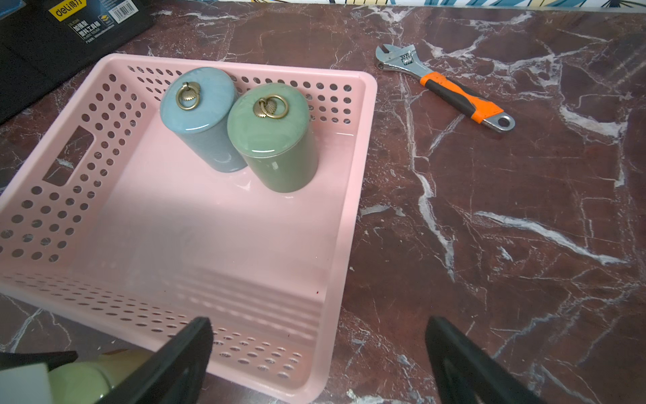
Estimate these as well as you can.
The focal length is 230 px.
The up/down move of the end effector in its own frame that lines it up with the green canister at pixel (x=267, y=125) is 0.052 m up.
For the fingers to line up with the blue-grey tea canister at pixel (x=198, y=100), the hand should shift 0.116 m left.
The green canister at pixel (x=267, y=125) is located 0.160 m from the end effector's fingertips.
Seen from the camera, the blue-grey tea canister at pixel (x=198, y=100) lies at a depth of 0.217 m.
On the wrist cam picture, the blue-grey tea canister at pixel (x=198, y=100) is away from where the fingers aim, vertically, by 0.070 m up.
